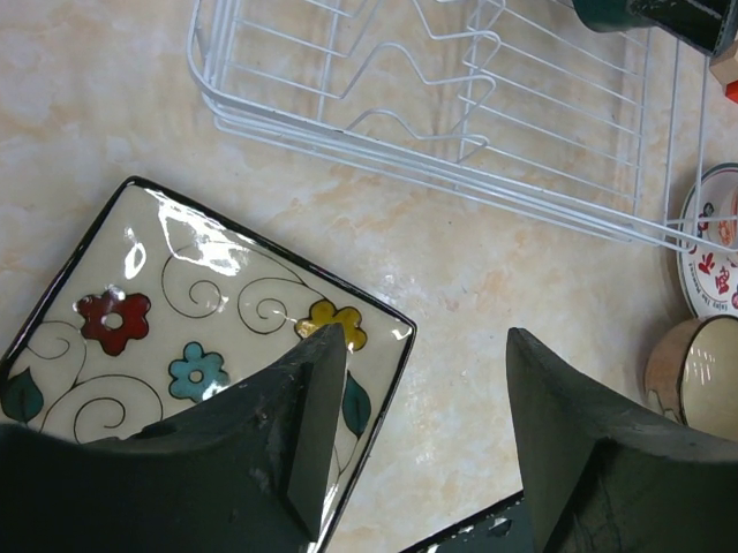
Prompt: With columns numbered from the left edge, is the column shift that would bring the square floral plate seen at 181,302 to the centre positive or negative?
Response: Positive

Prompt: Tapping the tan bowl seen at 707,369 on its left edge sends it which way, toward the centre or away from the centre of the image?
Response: Away from the centre

